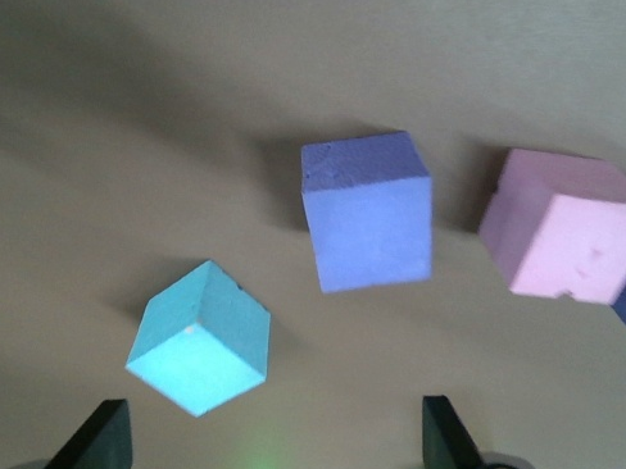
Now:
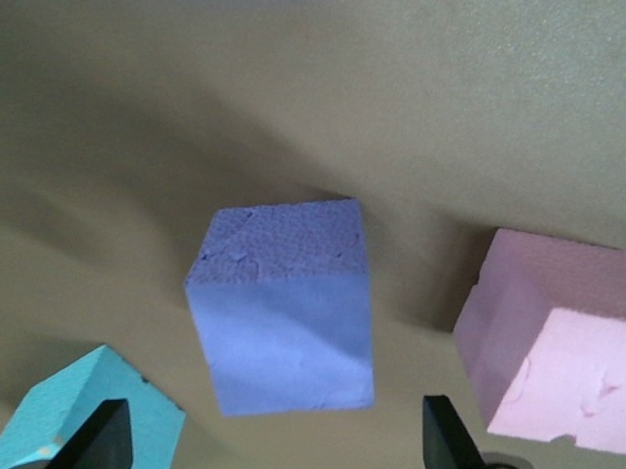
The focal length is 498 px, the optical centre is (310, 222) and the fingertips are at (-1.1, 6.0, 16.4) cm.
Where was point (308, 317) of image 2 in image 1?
[387, 211]
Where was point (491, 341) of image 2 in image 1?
[510, 228]
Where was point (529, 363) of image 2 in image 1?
[540, 237]
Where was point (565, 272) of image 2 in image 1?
[562, 173]
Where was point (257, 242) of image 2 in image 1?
[343, 164]
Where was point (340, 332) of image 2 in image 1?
[409, 222]
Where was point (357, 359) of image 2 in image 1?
[420, 241]
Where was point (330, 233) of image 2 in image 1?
[394, 154]
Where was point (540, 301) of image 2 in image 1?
[545, 193]
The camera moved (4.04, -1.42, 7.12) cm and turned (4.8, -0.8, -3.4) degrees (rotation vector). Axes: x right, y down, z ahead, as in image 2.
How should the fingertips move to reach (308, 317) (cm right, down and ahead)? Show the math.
In image 1: (387, 211)
Lens distortion: small
With the camera's turn undone = (387, 211) rotated by (-4.8, 0.8, 3.4) degrees = (394, 258)
Shift in x = 394 − 308 = 86 px
Pixels from centre = 394 − 310 = 84 px
Depth = (focal length × move right − pixels from centre × move ahead) ÷ shift = (498 × 4.04 − 84 × 7.12) ÷ 86 = (2011.92 − 598.08) ÷ 86 = 1413.84 ÷ 86 = 16.4 cm
Right of the camera = (x − centre x) × depth ÷ focal length = (308 − 310) × 16.4 ÷ 498 = -0.1 cm
Down from the camera = (y − centre y) × depth ÷ focal length = (317 − 222) × 16.4 ÷ 498 = 3.1 cm
From the fingertips = (right, down, depth) − fingertips = (-0.1, 3.1, 16.4) − (-1.1, 6.0, 16.4) = (1.0, -2.9, 0.0) cm
Is that point where the fingertips would close? no
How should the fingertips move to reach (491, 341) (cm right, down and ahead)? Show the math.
In image 1: (510, 228)
Lens distortion: small
With the camera's turn undone = (510, 228) rotated by (-4.8, 0.8, 3.4) degrees = (517, 282)
Shift in y = 282 − 341 = -59 px
Pixels from centre = 282 − 222 = 60 px
Depth = (focal length × move down − pixels from centre × move ahead) ÷ shift = (498 × (-1.42) − 60 × 7.12) ÷ (-59) = (-707.16 − 427.2) ÷ (-59) = -1134.36 ÷ (-59) = 19.2 cm
Right of the camera = (x − centre x) × depth ÷ focal length = (491 − 310) × 19.2 ÷ 498 = 7.0 cm
Down from the camera = (y − centre y) × depth ÷ focal length = (341 − 222) × 19.2 ÷ 498 = 4.6 cm
From the fingertips = (right, down, depth) − fingertips = (7.0, 4.6, 19.2) − (-1.1, 6.0, 16.4) = (8.1, -1.4, 2.8) cm
Is that point where the fingertips would close? no
